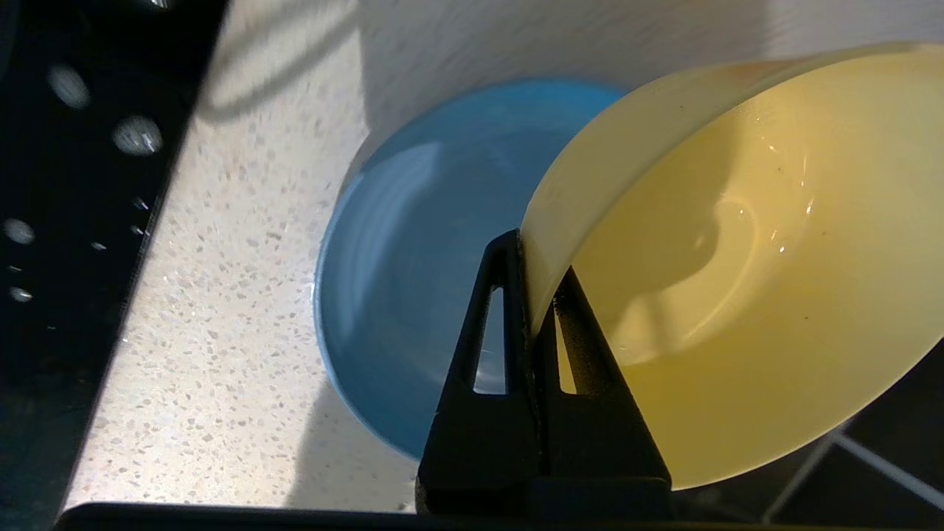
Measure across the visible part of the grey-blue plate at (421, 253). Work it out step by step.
Physical size: about 16.7 cm
Edge pixels: (342, 397), (518, 81)
Apparent size = sqrt((518 - 342)^2 + (397 - 81)^2) = 362 px
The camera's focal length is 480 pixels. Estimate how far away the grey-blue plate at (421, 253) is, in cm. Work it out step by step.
Distance from the camera = focal length * physical size / apparent size = 480 * 16.7 / 362 = 22.1 cm
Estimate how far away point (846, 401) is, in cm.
13.8
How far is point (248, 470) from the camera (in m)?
0.263
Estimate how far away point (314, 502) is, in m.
0.278
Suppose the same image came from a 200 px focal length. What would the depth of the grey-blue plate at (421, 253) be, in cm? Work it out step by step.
Distance from the camera = focal length * physical size / apparent size = 200 * 16.7 / 362 = 9.2 cm
